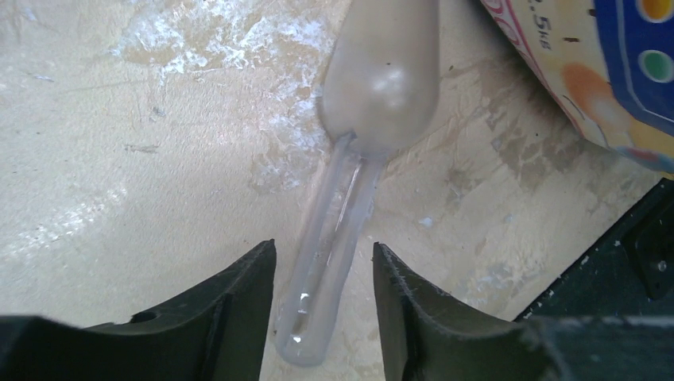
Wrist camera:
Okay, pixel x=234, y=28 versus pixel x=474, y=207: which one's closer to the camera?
Pixel x=234, y=28.
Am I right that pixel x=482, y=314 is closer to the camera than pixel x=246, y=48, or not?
Yes.
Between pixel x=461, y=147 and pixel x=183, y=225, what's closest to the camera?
Pixel x=183, y=225.
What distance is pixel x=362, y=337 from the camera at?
8.2 in.
